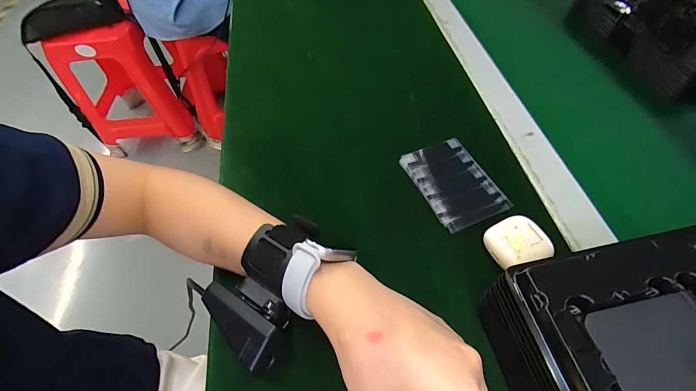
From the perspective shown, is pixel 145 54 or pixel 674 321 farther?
pixel 145 54

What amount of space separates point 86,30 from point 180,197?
1.115 meters

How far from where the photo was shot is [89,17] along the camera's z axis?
3.437 ft

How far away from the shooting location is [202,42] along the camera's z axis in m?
1.003

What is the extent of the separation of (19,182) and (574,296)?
1.110ft

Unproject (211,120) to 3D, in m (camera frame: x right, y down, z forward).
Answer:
(-0.522, -0.288, 1.285)

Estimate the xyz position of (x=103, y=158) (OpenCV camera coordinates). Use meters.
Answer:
(-0.199, -0.030, 0.275)

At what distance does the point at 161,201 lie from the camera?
0.269m

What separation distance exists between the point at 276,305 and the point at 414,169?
19.0cm

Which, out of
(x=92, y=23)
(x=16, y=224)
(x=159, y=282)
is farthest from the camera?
(x=92, y=23)

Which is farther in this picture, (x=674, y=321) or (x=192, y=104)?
(x=192, y=104)

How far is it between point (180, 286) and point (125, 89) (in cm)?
110.4

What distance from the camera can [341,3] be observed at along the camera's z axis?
0.634 m

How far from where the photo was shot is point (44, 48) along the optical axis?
108.6 cm

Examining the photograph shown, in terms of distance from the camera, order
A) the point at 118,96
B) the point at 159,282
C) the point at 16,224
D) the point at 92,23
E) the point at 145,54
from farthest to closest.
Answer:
the point at 118,96, the point at 145,54, the point at 92,23, the point at 159,282, the point at 16,224

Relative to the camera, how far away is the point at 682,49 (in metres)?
0.414

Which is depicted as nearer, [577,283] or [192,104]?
[577,283]

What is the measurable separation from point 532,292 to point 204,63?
136.3 cm

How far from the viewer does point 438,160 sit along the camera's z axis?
348mm

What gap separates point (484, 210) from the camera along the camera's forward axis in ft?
1.015

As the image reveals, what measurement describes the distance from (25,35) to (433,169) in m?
1.390

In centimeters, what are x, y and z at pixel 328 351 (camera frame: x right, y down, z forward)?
(-1.4, 11.4, 24.7)

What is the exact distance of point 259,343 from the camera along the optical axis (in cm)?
21.4
